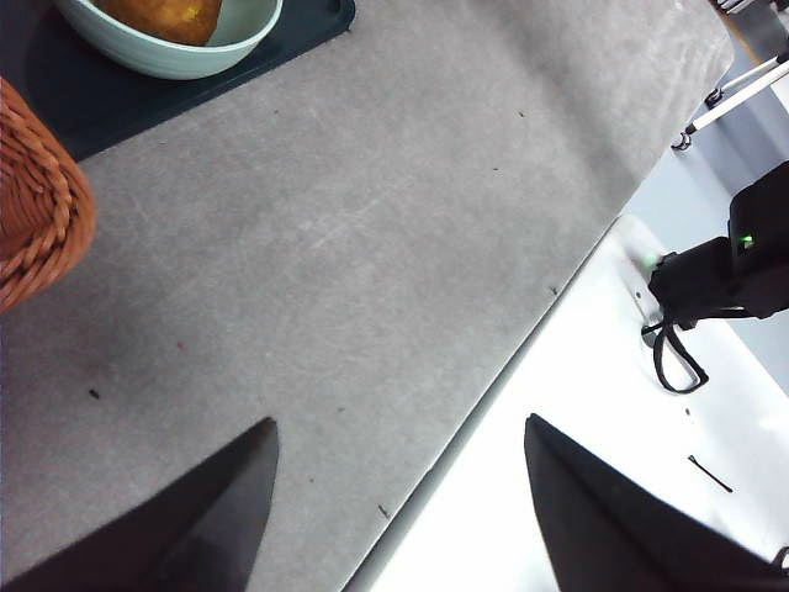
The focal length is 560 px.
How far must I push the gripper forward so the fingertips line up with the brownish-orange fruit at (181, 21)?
22 cm ahead.
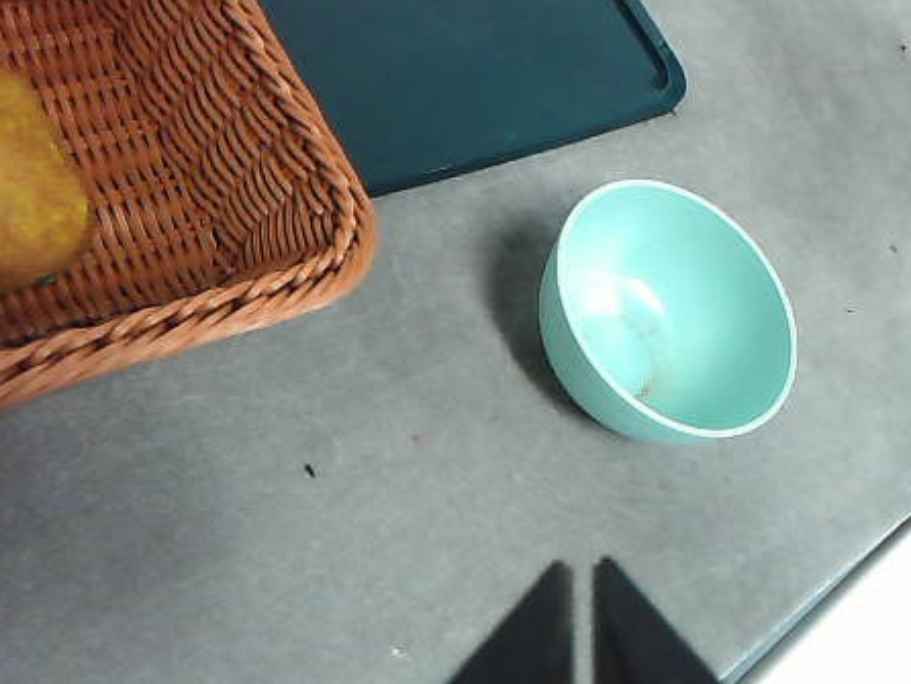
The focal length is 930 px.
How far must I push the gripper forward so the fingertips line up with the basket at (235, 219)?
24 cm ahead.
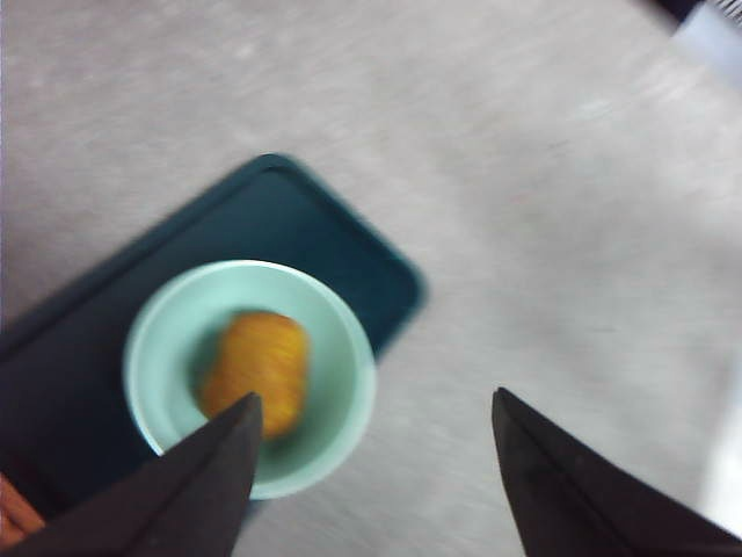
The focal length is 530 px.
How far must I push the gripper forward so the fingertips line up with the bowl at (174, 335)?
17 cm ahead.
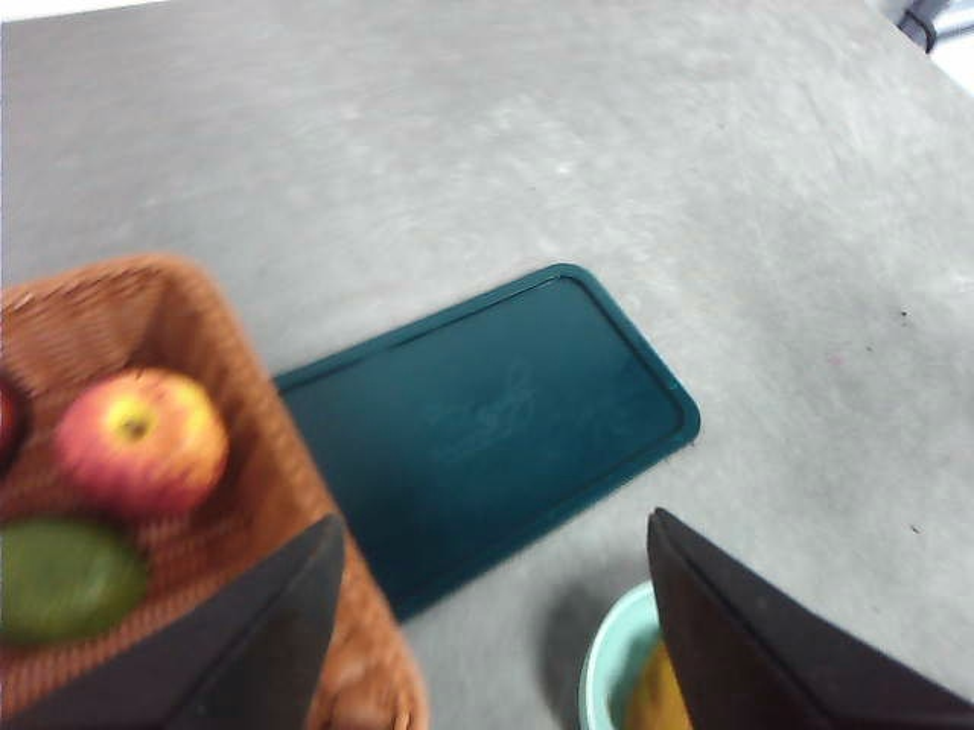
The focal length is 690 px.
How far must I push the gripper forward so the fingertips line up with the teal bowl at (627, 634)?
20 cm ahead.
